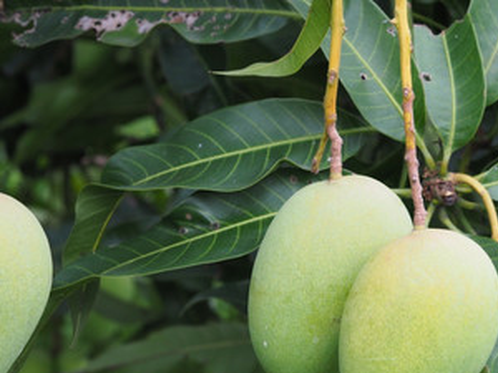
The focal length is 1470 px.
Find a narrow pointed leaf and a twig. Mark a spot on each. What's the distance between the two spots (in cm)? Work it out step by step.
Narrow pointed leaf: pixel (231, 146), depth ≈ 80.8 cm
Twig: pixel (485, 199), depth ≈ 73.3 cm
Offset in the image plane ≈ 13.9 cm
Depth offset = 80.8 - 73.3 = 7.5 cm
Straight-line distance = √(offset in the image plane² + depth offset²) = √(13.9² + 7.5²) = 15.8 cm
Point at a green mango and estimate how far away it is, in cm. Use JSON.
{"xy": [316, 276], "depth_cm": 66.7}
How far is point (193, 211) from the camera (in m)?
0.781
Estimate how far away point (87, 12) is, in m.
0.857
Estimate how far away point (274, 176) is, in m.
0.806
